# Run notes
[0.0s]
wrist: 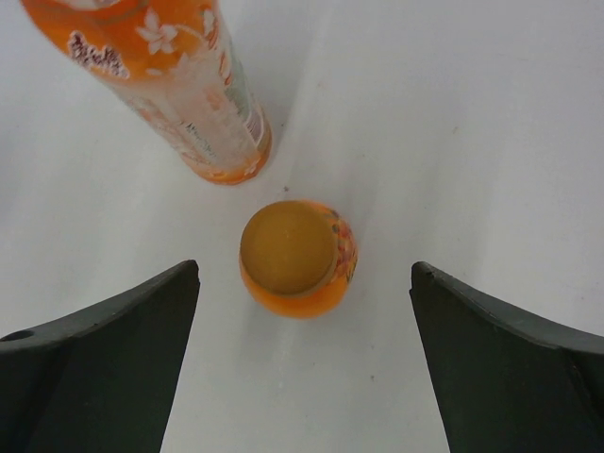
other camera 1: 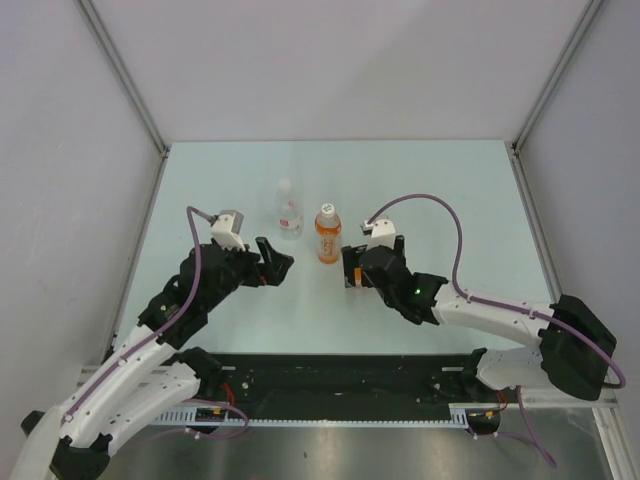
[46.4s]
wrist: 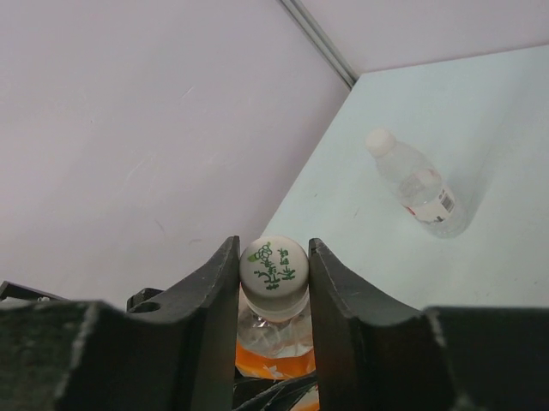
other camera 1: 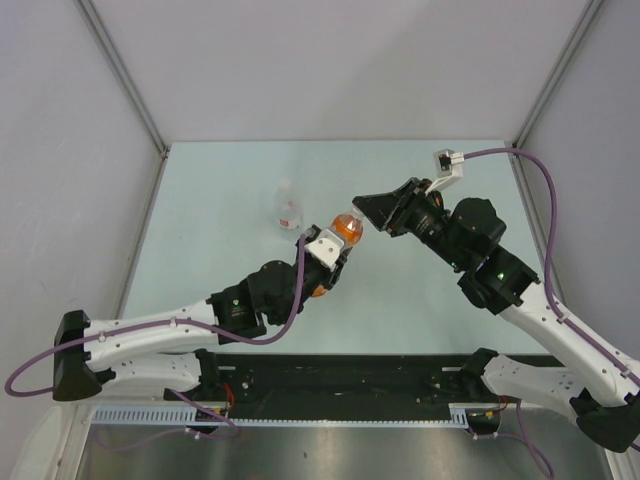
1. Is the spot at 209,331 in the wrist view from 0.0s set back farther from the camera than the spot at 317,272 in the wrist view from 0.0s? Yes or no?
yes
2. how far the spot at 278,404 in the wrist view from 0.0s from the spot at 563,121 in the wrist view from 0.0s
approximately 11.3 inches
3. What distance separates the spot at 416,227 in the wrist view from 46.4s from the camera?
approximately 22.0 inches
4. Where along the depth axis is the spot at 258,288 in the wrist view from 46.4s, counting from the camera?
approximately 5.3 inches
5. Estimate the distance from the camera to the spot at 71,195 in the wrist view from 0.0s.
approximately 11.2 inches
